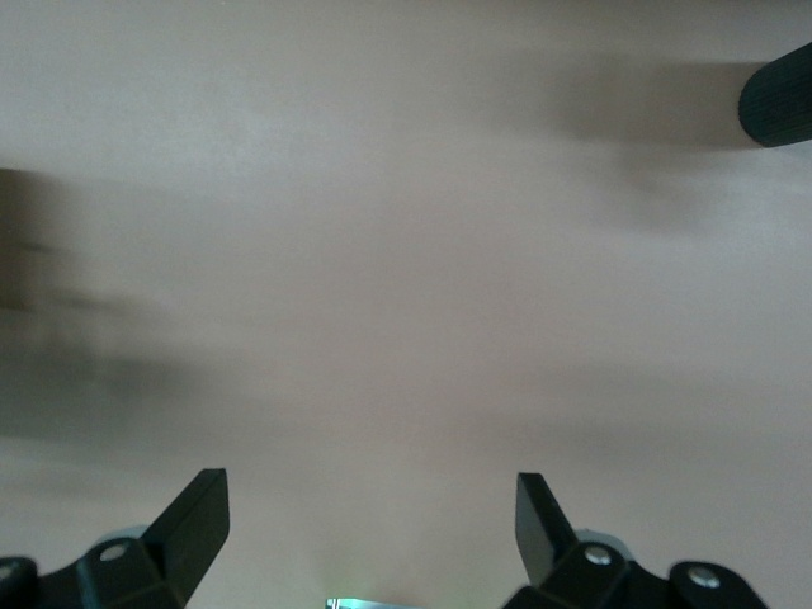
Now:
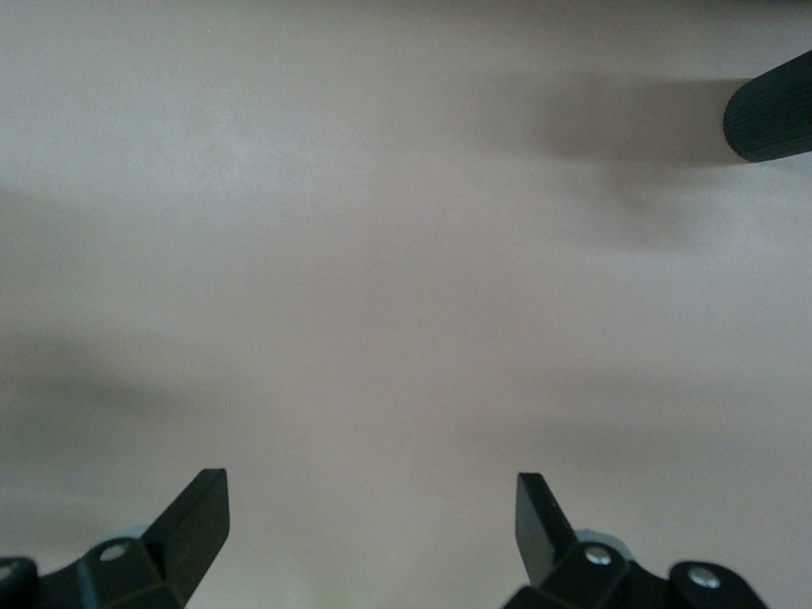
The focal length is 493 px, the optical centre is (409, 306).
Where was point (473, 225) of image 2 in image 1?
[485, 205]
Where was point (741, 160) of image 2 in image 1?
[755, 145]
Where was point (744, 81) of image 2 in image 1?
[760, 65]
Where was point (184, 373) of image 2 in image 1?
[193, 348]
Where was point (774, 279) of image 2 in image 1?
[783, 265]
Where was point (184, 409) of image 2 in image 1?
[193, 383]
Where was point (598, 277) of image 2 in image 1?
[608, 259]
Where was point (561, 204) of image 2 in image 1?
[573, 186]
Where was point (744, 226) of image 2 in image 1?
[755, 211]
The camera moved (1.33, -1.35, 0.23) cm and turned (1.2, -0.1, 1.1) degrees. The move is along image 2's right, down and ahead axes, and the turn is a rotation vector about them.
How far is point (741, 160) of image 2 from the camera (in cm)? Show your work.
Same point in image 1: (755, 145)
Lens distortion: small
With the camera's turn undone = (755, 145) rotated by (-1.2, 0.1, -1.1) degrees = (751, 150)
Parallax in x = 751 - 741 = 10 px
Pixels from centre = 751 - 409 = 342 px
Depth = (focal length × move right - pixels from centre × move ahead) / parallax = (493 × 1.33 - 342 × 0.23) / 10 = (655.69 - 78.66) / 10 = 577.03 / 10 = 57.7 cm
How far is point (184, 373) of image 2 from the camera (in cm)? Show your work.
Same point in image 1: (193, 348)
Lens distortion: small
With the camera's turn undone = (193, 348) rotated by (-1.2, 0.1, -1.1) degrees = (195, 363)
Parallax in x = 195 - 184 = 11 px
Pixels from centre = 195 - 409 = -214 px
Depth = (focal length × move right - pixels from centre × move ahead) / parallax = (493 × 1.33 - (-214) × 0.23) / 11 = (655.69 - (-49.22)) / 11 = 704.91 / 11 = 64.1 cm
